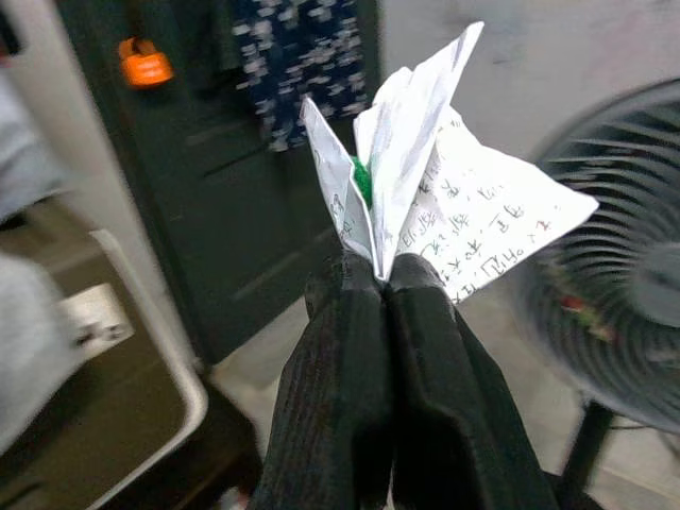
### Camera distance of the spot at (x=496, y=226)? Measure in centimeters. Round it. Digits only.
12

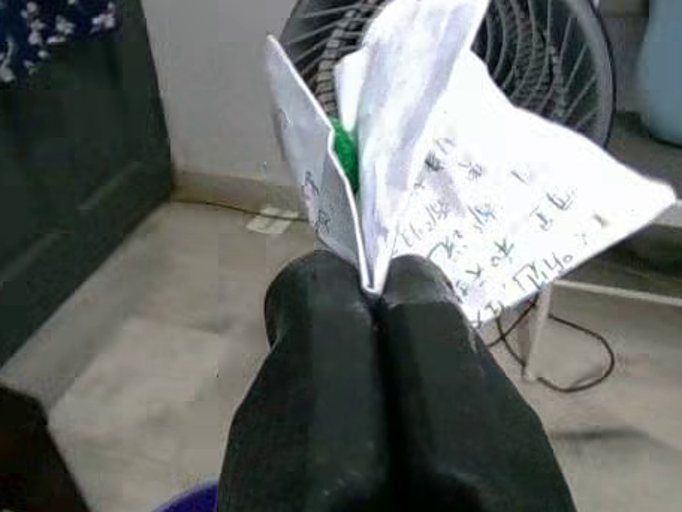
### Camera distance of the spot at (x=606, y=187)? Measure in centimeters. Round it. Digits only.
12

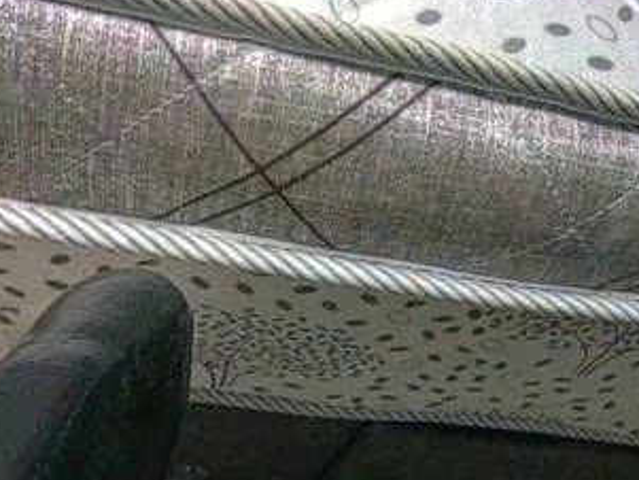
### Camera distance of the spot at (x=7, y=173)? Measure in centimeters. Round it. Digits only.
24

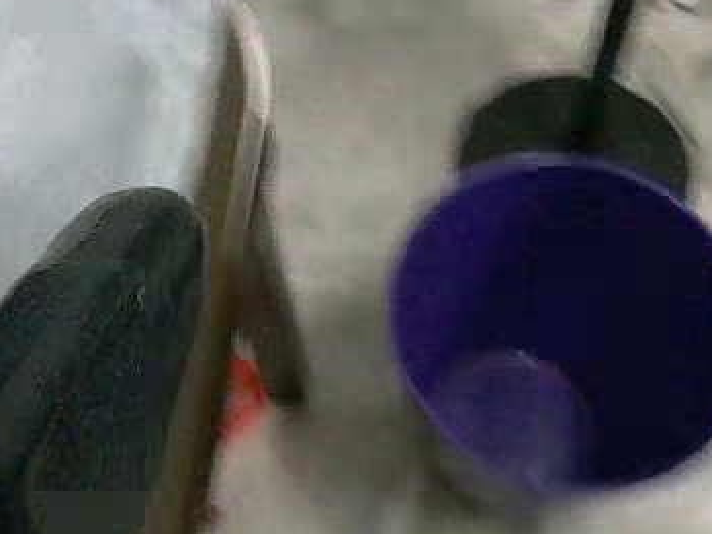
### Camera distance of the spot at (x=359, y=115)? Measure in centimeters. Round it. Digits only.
101

